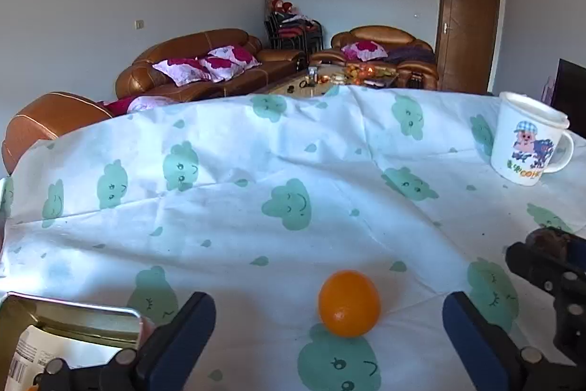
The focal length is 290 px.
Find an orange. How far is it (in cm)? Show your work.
Pixel: (349, 303)
Opposite edges: (317, 303), (381, 303)
Span in the image = 381 - 317 = 64 px
Real span ≈ 3.5 cm
Distance = focal length * real span / span in the image = 290 * 3.5 / 64 = 15.9 cm
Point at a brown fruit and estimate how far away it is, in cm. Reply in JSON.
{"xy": [545, 243], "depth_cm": 13.1}
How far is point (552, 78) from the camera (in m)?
1.567
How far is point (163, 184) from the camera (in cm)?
27.7
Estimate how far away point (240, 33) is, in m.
2.940
